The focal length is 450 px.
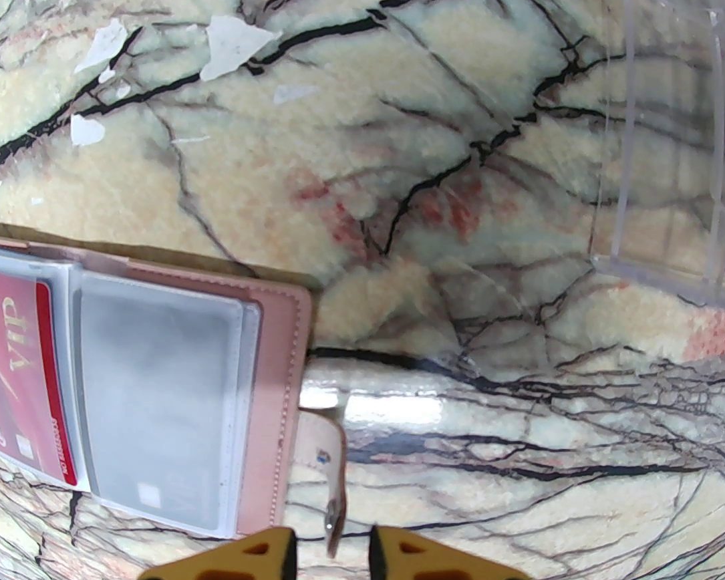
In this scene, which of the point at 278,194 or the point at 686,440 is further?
the point at 686,440

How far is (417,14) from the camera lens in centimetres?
11.2

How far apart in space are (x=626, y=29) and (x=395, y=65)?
8.6 cm

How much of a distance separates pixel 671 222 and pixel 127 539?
25.7 cm

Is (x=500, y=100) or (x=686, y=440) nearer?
(x=500, y=100)

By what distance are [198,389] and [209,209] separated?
0.054 meters

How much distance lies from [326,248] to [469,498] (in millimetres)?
105

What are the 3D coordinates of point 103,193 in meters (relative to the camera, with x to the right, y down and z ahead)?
(-0.082, -0.031, 0.123)

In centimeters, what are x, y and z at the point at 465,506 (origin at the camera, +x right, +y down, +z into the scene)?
(4.0, 8.1, 15.1)

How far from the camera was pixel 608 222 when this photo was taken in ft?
0.416

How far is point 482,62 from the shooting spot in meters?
0.116

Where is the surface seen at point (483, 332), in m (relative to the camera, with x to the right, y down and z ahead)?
(0.037, 0.013, 0.135)

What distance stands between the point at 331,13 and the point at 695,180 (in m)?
0.137

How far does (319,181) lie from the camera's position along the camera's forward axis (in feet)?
0.406

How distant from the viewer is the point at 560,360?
13.7 centimetres

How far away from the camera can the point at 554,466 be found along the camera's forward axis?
0.148 metres

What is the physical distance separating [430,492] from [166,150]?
145 mm

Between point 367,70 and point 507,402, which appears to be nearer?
point 367,70

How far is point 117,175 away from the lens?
12.2cm

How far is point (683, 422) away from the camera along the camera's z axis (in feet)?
0.479

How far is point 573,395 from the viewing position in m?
0.141
